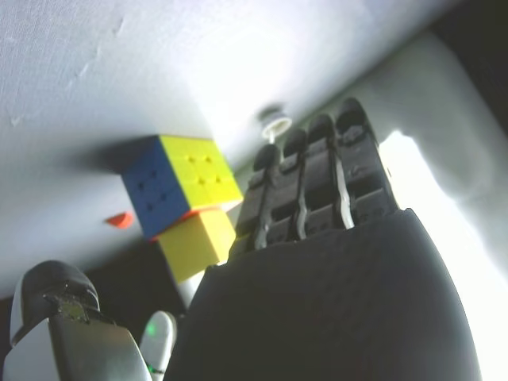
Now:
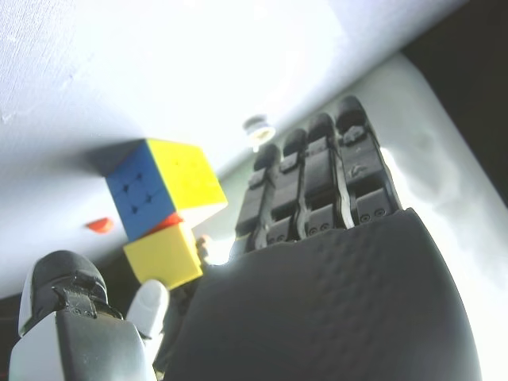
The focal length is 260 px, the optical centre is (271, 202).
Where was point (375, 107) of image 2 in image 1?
[401, 91]
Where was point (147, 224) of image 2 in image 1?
[162, 222]
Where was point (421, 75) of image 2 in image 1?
[453, 54]
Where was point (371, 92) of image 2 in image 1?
[395, 75]
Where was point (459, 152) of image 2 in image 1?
[494, 140]
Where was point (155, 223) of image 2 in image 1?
[170, 221]
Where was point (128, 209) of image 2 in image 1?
[143, 207]
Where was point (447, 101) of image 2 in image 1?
[481, 82]
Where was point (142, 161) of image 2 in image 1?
[155, 158]
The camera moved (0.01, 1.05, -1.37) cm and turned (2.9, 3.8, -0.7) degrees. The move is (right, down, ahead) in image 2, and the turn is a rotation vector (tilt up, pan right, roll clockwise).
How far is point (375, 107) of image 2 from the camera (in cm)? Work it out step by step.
In image 1: (401, 91)
Lens distortion: small
With the camera's turn undone = (401, 91) rotated by (-2.9, -3.8, 0.7) degrees = (379, 111)
Shift in x = 379 - 375 = 4 px, too small to triangulate
Depth by eye ≈ 39.9 cm
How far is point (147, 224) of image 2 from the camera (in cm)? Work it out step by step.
In image 1: (162, 222)
Lens distortion: small
With the camera's turn undone = (162, 222) rotated by (-2.9, -3.8, 0.7) degrees = (140, 235)
Shift in y = 235 - 224 = 11 px
Pixels from centre = 235 - 202 = 33 px
Depth = (focal length · move down - pixels from centre · move ahead) / shift = (260 · 1.05 - 33 · (-1.37)) / 11 = (273 - (-45.21)) / 11 = 318.21 / 11 = 28.9 cm
